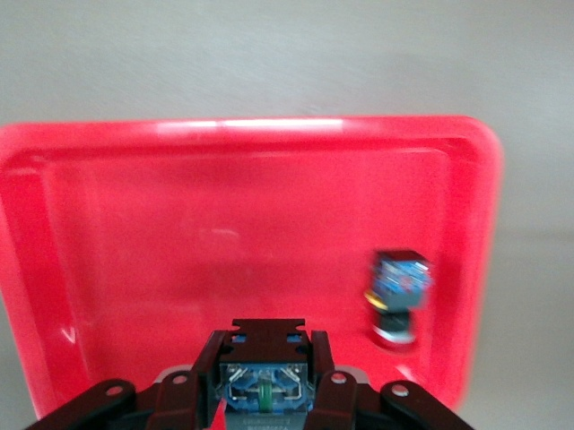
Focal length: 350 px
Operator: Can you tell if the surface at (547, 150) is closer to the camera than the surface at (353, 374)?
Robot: No
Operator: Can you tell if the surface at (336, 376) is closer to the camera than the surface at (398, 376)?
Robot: Yes
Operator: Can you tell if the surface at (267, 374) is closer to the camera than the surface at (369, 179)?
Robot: Yes
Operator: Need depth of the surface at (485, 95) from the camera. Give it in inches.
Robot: 10.0
